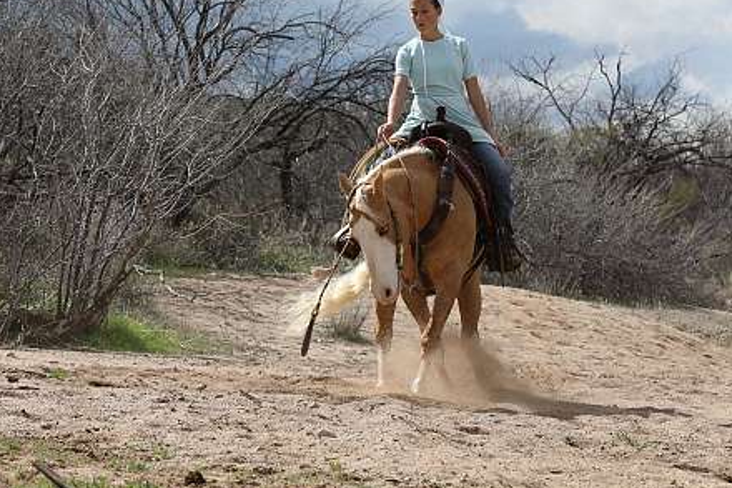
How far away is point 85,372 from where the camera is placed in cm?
1548

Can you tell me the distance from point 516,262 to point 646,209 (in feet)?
88.5

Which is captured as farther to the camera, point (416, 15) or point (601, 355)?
point (601, 355)

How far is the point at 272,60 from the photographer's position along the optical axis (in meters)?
42.1

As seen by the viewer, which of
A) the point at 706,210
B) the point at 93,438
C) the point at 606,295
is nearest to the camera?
the point at 93,438

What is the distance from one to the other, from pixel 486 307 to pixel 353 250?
37.9 feet

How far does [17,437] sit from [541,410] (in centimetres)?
509

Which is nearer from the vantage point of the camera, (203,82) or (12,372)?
(12,372)

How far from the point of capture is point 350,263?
96.0ft

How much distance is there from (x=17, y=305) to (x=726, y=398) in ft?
19.3

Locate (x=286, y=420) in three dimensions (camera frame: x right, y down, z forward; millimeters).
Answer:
(-427, 952, 13132)

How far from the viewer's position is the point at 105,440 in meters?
11.6

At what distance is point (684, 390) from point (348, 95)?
81.4 ft

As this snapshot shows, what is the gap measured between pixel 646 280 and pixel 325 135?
6.75 meters

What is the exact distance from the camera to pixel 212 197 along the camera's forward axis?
134 ft

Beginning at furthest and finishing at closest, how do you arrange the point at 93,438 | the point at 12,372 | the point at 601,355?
the point at 601,355
the point at 12,372
the point at 93,438

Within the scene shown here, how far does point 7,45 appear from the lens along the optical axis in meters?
27.2

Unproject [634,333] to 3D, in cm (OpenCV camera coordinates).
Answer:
(304, 102, 2757)

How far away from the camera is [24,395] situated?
527 inches

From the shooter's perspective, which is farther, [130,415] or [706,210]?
[706,210]

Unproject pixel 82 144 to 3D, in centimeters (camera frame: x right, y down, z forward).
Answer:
(-255, -90, 2179)

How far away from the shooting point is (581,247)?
41.2 metres

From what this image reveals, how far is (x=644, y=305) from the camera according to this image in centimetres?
4024
